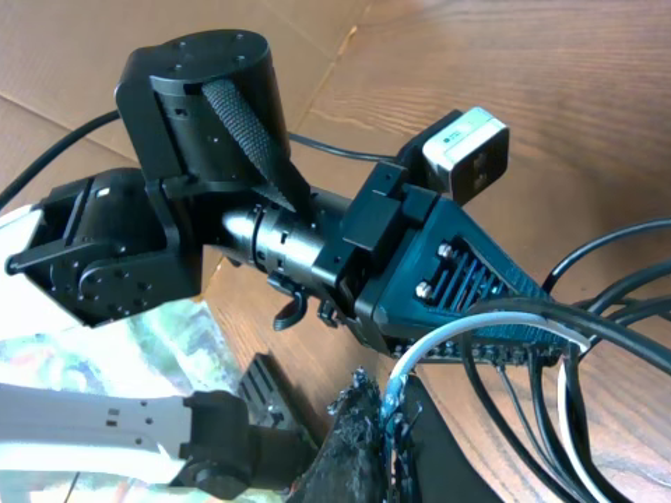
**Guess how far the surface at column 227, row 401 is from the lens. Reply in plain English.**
Measured from the camera, the surface at column 227, row 401 is 476 mm away.

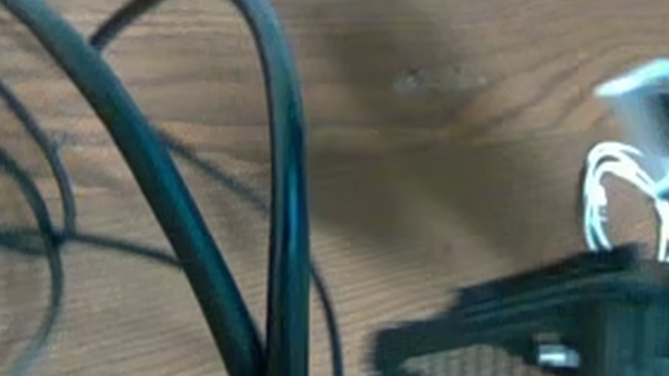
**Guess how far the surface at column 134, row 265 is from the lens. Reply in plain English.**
Measured from the camera, the surface at column 134, row 265 is 350 mm away.

